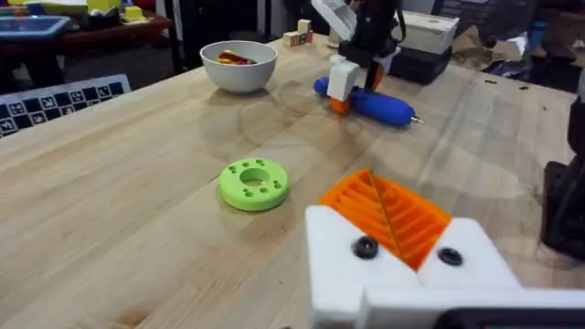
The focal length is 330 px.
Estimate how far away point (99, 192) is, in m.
0.417
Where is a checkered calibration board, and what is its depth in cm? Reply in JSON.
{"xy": [35, 106], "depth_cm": 129.4}
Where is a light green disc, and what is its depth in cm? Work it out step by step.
Pixel: (254, 177)
Edge pixels: (219, 184), (288, 184)
Span in pixels = 288 - 219 = 69 px
True span ≈ 8.5 cm
Distance = focal length × true span / span in pixels = 330 × 8.5 / 69 = 40.7 cm
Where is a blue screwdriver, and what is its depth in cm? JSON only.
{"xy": [387, 109], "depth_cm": 57.7}
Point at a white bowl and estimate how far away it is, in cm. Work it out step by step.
Pixel: (236, 78)
Edge pixels: (205, 67), (274, 67)
Span in pixels = 274 - 205 = 69 px
True span ≈ 13.0 cm
Distance = focal length × true span / span in pixels = 330 × 13.0 / 69 = 62.2 cm
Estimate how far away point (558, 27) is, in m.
1.468
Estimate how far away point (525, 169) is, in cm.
51.2
